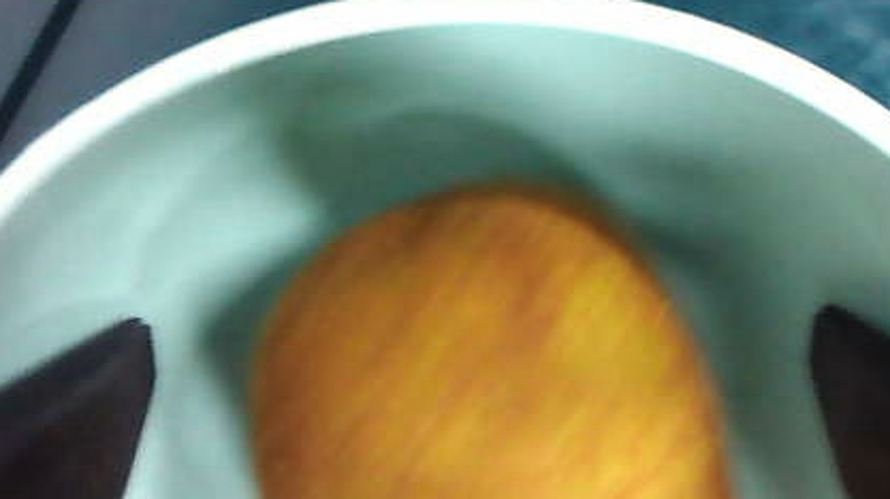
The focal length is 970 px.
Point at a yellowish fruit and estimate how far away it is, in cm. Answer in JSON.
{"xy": [494, 414], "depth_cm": 10.7}
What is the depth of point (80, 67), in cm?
15.9
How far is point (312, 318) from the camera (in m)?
0.118
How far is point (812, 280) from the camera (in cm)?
12.2
